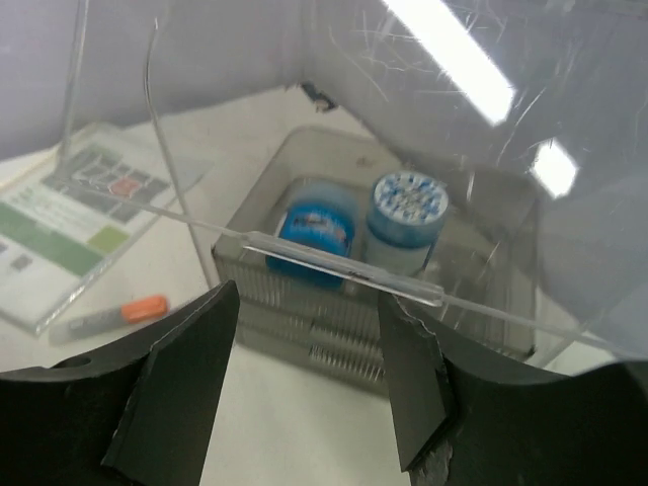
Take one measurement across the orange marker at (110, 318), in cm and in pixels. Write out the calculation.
Actual size ≈ 12.7 cm
Edge pixels: (49, 337), (168, 302)
Size in the image = √((168 - 49)² + (337 - 302)²) = 124 px
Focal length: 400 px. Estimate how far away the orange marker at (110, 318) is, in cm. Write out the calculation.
Depth = focal length × actual size / size in the image = 400 × 12.7 / 124 = 41.0 cm
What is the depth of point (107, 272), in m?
0.477
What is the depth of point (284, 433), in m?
0.370
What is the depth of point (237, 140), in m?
0.654
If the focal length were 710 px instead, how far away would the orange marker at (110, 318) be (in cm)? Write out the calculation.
Depth = focal length × actual size / size in the image = 710 × 12.7 / 124 = 72.7 cm
